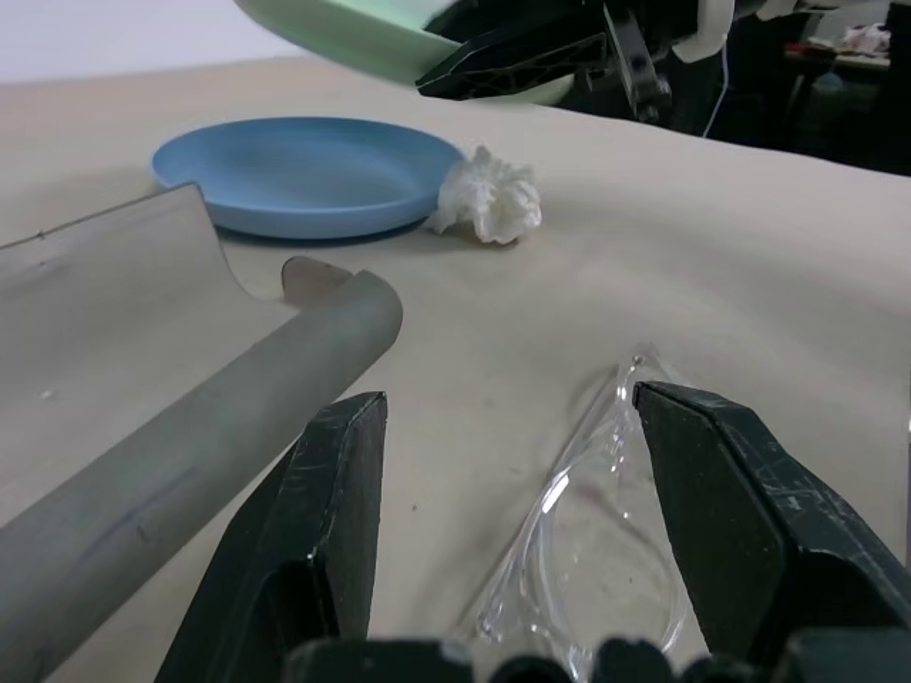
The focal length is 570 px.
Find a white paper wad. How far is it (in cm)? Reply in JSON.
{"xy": [488, 199], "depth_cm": 29.9}
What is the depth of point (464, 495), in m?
0.168
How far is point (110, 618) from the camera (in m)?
0.129
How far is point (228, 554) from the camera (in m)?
0.062
